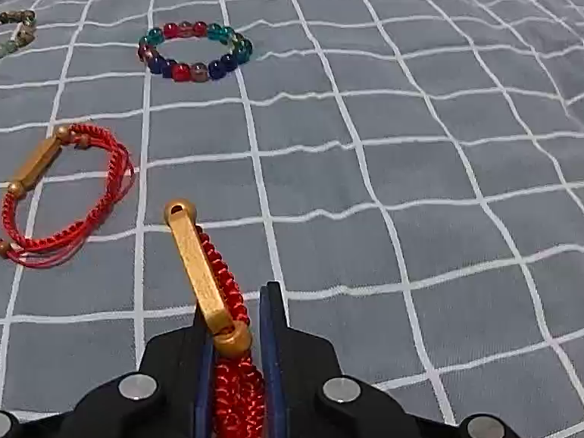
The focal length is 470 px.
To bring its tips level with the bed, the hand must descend 0.9 inches.
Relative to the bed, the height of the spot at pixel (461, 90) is 0.0 inches.
